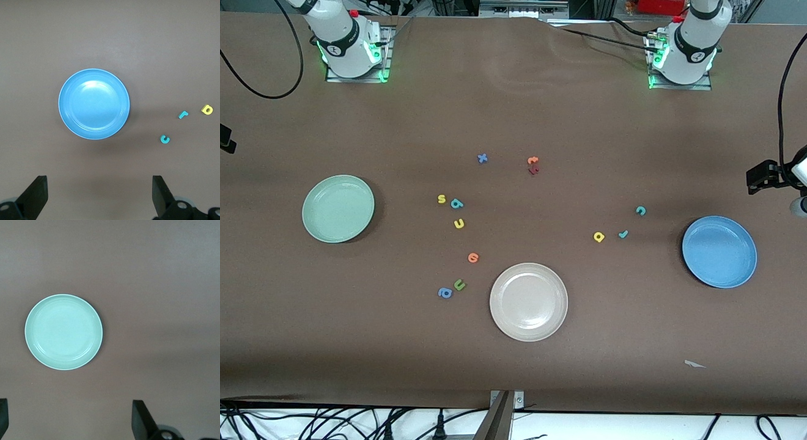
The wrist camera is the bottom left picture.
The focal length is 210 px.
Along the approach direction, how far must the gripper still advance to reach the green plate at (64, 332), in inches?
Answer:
15.6 in
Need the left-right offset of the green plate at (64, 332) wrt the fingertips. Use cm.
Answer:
4.3 cm left
